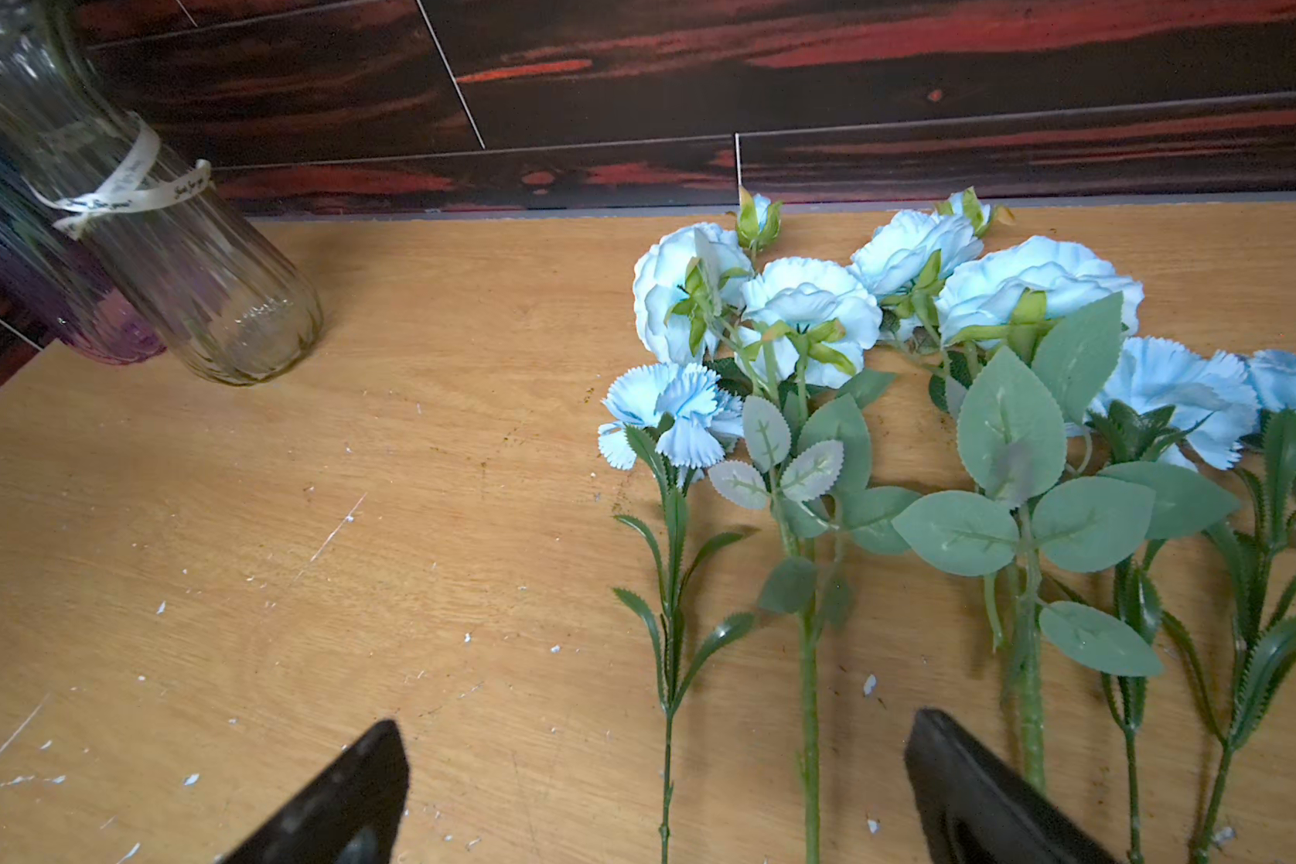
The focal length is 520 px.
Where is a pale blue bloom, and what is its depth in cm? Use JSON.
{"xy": [656, 391], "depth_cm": 24.6}
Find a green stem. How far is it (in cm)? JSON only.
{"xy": [1228, 755], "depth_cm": 17.6}
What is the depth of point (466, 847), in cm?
20.7
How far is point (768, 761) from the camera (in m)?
0.204
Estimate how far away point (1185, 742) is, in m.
0.183
